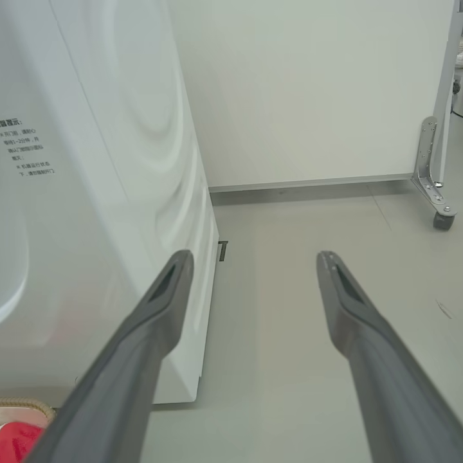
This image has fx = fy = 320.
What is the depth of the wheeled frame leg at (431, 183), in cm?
79.4
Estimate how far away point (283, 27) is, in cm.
65.5
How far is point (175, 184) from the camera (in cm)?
48.1
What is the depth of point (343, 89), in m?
0.73
